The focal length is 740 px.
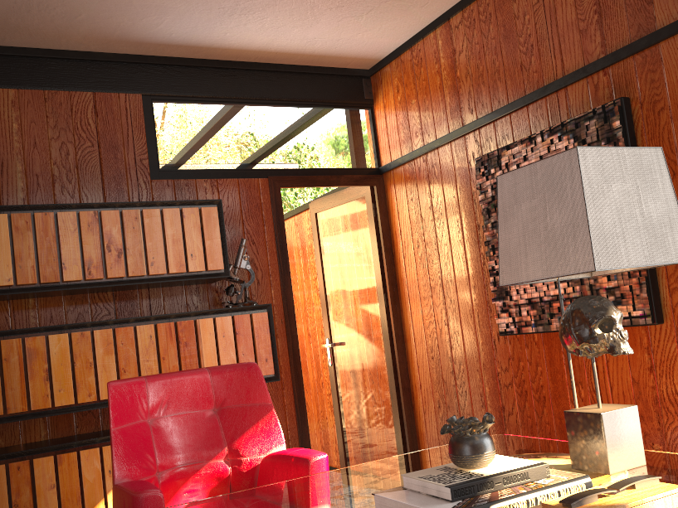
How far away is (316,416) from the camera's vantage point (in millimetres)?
5534

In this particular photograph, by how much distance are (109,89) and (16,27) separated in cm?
53

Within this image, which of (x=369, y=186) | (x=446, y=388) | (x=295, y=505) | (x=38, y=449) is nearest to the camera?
(x=295, y=505)

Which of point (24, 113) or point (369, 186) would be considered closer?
point (24, 113)

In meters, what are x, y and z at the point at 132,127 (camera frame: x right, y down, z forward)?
(-1.06, -0.65, 3.82)

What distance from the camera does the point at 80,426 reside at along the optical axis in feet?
11.5

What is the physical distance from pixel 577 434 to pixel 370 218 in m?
2.87

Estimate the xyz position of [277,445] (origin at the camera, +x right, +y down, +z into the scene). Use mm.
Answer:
(-217, 679, 2590)

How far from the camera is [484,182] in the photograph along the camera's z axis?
11.6 ft

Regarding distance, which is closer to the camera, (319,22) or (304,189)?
(319,22)

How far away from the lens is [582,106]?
303cm

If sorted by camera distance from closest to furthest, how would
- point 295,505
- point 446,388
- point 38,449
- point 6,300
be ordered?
1. point 295,505
2. point 38,449
3. point 6,300
4. point 446,388

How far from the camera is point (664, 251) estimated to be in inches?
64.6

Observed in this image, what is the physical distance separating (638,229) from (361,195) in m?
3.01

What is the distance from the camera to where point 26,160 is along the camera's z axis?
357 centimetres

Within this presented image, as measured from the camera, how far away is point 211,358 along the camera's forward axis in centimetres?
351

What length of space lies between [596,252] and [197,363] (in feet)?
7.66

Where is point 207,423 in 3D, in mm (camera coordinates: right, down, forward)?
(-481, 624, 2688)

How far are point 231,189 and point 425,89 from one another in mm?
1189

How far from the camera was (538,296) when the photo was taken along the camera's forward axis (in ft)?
10.6

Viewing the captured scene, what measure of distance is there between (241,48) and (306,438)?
7.00ft

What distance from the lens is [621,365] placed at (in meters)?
2.93

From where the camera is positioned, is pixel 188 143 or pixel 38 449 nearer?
pixel 38 449
